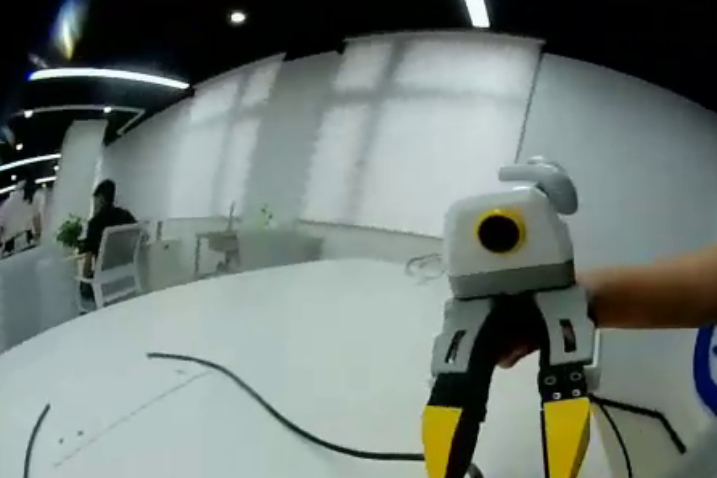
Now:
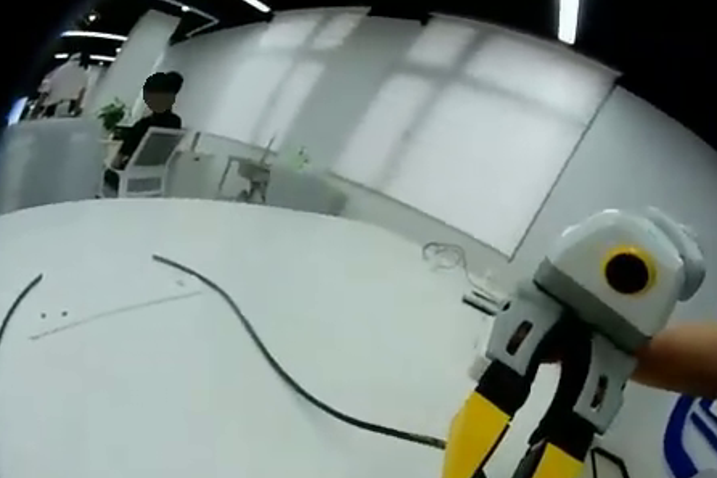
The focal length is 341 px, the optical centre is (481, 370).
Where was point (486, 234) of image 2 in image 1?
hidden
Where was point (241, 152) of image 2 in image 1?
[206, 227]
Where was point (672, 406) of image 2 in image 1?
[694, 343]
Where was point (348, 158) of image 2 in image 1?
[310, 202]
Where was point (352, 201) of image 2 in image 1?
[327, 242]
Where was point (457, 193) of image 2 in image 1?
[424, 203]
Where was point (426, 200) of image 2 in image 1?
[397, 218]
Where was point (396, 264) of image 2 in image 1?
[383, 289]
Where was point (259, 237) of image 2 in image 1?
[244, 304]
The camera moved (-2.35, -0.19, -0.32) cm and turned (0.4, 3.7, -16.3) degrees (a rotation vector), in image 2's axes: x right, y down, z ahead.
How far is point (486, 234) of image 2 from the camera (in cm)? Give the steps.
Same point in image 1: hidden, so can't triangulate
Depth ≈ 222.2 cm
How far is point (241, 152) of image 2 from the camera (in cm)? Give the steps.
Same point in image 1: (206, 227)
Lens distortion: too large to triangulate
Depth ≈ 217.4 cm
